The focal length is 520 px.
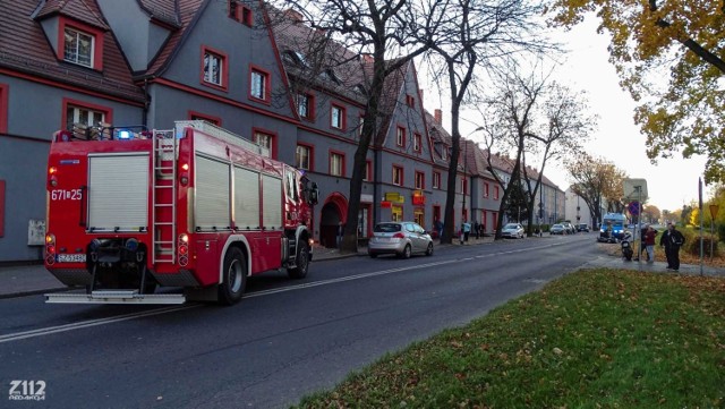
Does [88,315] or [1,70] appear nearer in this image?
[88,315]

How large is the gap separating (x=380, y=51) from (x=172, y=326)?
622 inches

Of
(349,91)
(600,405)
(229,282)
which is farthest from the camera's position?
(349,91)

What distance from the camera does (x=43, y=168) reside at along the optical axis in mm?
16594

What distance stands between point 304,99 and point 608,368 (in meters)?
24.2

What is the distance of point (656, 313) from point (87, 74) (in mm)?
18101

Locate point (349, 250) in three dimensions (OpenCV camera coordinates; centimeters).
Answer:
(-59, 209, 2341)

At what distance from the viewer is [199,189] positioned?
8352mm

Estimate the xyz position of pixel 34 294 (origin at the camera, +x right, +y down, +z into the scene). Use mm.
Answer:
(-6773, 1848, 10758)

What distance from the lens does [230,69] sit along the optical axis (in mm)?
22859

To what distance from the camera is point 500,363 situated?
17.0 feet

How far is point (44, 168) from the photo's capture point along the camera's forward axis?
16.7 m

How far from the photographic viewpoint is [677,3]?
10500mm

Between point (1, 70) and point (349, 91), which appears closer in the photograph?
point (1, 70)

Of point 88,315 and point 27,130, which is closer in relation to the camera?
point 88,315

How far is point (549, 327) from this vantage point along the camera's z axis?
675cm

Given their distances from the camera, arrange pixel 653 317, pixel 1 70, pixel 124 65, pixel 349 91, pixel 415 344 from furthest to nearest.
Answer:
pixel 349 91 > pixel 124 65 > pixel 1 70 > pixel 653 317 > pixel 415 344

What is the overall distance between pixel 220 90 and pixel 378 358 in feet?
61.1

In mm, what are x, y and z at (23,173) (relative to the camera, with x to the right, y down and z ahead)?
(-10406, -938, 15977)

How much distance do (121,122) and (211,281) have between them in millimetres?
12454

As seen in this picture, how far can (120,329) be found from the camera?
7.50 metres

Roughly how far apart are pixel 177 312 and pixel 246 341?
8.34 feet

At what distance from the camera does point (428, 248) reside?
25.1m
